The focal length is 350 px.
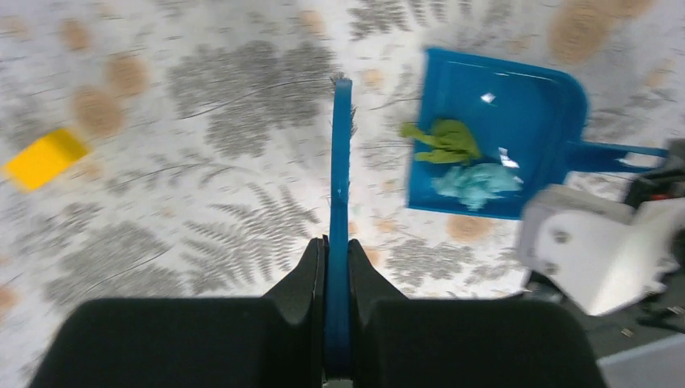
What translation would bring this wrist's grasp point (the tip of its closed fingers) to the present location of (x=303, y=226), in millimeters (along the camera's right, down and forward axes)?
(-36, 8, 173)

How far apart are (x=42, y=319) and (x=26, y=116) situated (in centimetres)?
22.8

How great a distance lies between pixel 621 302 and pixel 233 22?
11.20 inches

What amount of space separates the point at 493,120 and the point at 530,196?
80 mm

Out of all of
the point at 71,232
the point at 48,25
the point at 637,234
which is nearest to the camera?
the point at 637,234

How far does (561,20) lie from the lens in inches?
9.76

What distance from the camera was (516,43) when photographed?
254 mm

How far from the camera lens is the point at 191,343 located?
32mm

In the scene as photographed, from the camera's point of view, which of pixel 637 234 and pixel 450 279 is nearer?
pixel 637 234

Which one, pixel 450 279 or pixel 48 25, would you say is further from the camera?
pixel 450 279

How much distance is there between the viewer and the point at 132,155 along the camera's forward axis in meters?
0.284

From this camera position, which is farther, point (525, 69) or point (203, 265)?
point (203, 265)

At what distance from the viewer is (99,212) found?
30.7cm

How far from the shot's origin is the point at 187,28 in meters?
0.242

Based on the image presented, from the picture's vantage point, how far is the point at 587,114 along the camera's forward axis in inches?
10.65

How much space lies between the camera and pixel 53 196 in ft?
0.978

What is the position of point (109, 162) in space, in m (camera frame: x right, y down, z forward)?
(-0.195, -0.029, 0.286)

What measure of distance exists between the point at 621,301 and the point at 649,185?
5.9 centimetres

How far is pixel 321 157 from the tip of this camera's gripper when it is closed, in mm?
152

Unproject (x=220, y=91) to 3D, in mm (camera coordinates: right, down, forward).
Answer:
(-94, -80, 263)

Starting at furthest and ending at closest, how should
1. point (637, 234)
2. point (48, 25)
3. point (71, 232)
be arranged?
point (71, 232)
point (48, 25)
point (637, 234)

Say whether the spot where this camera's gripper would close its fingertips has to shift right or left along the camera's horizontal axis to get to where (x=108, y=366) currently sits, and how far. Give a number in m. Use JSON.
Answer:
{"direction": "left", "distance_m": 0.019}

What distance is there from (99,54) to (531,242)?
0.307m

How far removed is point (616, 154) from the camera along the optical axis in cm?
25.3

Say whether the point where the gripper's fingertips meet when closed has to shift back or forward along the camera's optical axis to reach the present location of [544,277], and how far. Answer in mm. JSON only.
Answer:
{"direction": "forward", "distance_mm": 28}

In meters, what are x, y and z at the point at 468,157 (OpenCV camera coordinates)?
(0.101, -0.033, 0.282)

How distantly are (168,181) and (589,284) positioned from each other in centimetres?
30.1
